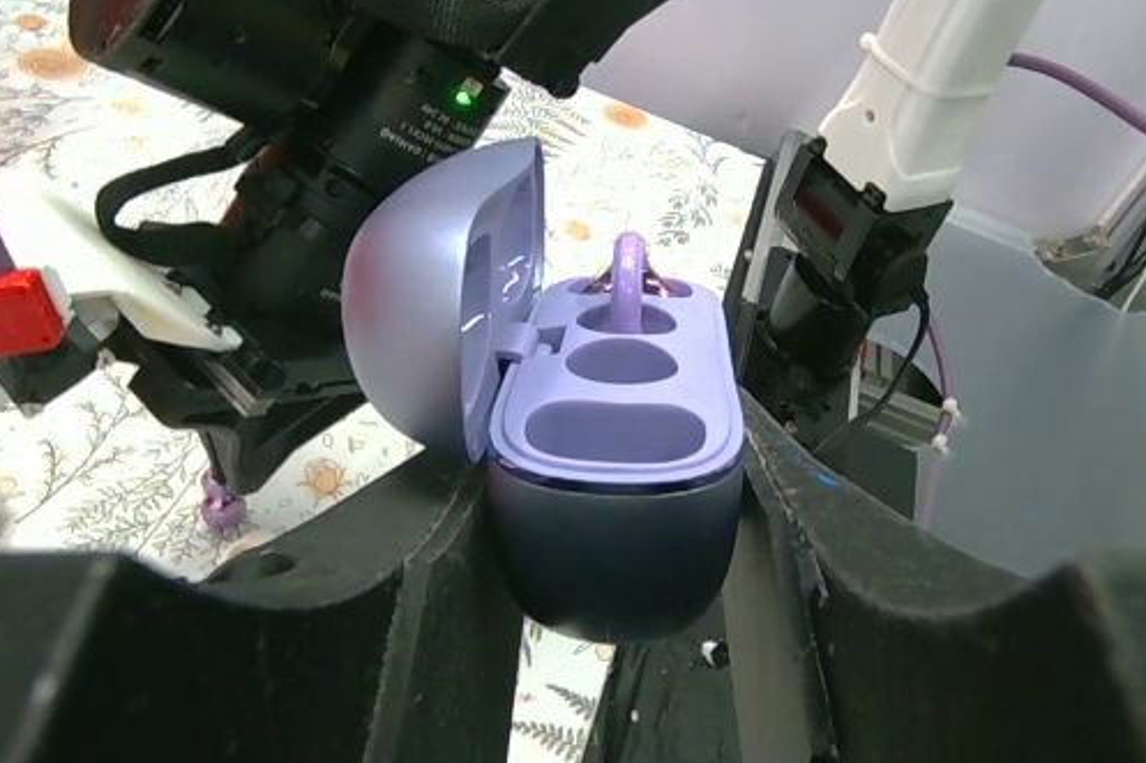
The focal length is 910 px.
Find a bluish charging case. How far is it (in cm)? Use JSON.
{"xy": [596, 404], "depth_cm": 9.4}
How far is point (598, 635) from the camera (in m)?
0.092
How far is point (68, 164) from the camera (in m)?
0.522
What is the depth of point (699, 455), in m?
0.089
